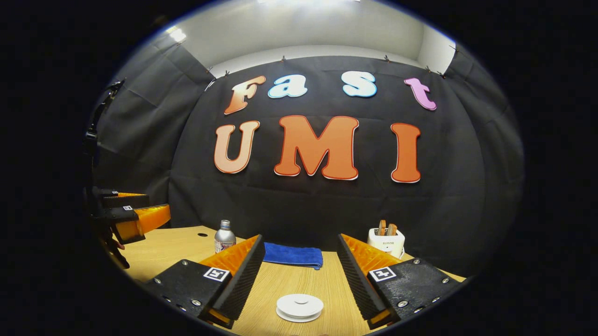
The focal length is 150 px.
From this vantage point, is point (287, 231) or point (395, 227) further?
point (287, 231)

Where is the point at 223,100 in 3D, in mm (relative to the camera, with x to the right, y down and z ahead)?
(-523, -554, 808)

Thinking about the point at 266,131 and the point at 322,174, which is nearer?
the point at 322,174

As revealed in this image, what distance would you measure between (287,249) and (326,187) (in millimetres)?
364

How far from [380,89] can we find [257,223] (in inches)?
39.83

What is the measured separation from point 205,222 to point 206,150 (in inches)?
19.64

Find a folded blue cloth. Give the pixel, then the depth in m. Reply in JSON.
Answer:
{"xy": [293, 255], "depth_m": 0.530}

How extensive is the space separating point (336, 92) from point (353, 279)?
0.816 meters

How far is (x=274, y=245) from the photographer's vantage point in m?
0.611

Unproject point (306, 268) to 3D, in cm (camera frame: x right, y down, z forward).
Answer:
(2.6, 40.7, 44.6)

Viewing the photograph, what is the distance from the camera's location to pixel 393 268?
6.1 centimetres

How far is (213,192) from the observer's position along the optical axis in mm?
723

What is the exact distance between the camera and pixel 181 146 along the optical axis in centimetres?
76.3

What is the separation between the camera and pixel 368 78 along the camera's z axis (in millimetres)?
628

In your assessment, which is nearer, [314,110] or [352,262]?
[352,262]

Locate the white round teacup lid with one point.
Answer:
(299, 306)

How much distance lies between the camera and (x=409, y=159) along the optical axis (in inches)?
20.20

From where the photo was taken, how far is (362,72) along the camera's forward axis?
0.646 metres

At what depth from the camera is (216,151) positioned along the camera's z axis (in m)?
0.740
